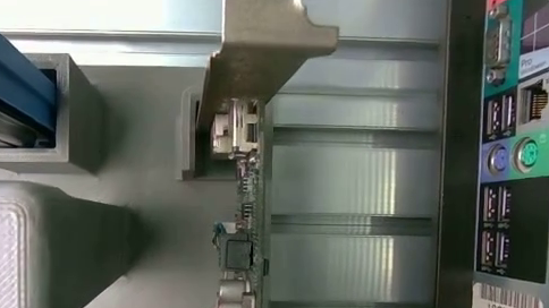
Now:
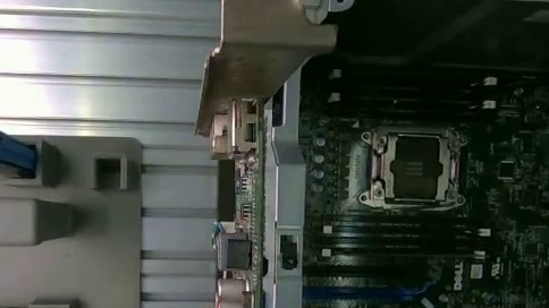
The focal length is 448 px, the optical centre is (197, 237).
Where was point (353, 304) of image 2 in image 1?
out of view
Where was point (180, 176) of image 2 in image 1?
[352, 149]
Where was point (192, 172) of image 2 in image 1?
[375, 142]
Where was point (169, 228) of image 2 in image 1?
[327, 256]
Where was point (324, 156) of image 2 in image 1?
out of view
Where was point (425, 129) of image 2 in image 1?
out of view
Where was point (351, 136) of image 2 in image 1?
out of view
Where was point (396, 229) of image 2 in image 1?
out of view
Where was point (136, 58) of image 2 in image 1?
out of view
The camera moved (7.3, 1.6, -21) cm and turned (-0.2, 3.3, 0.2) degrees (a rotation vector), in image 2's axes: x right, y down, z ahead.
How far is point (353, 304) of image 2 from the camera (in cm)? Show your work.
Same point in image 1: out of view, so can't triangulate
Depth by eye ≈ 41.1 cm
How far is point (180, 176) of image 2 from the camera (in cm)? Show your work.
Same point in image 1: (352, 149)
Lens distortion: small
With the camera's turn undone = (352, 149) rotated by (0.2, -3.3, -0.2) degrees = (323, 148)
Parallax in x = 323 - 180 = 143 px
Pixels from centre = 323 - 197 = 126 px
Depth = (focal length * move right - pixels from centre * move ahead) / parallax = (448 * 7.3 - 126 * (-21)) / 143 = (3270.4 - (-2646)) / 143 = 5916.4 / 143 = 41.4 cm
